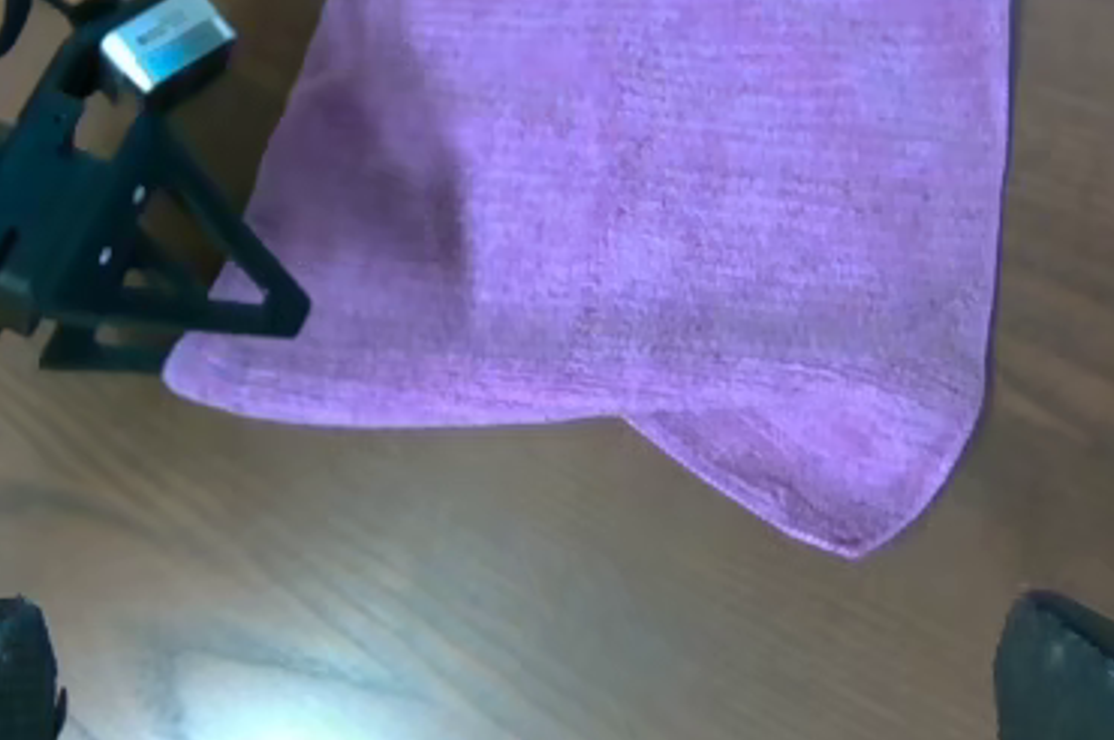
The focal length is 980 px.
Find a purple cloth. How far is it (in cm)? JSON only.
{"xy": [630, 191], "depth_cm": 39.2}
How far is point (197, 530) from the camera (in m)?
0.38
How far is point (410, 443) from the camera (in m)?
0.38
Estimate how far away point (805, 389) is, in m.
0.35
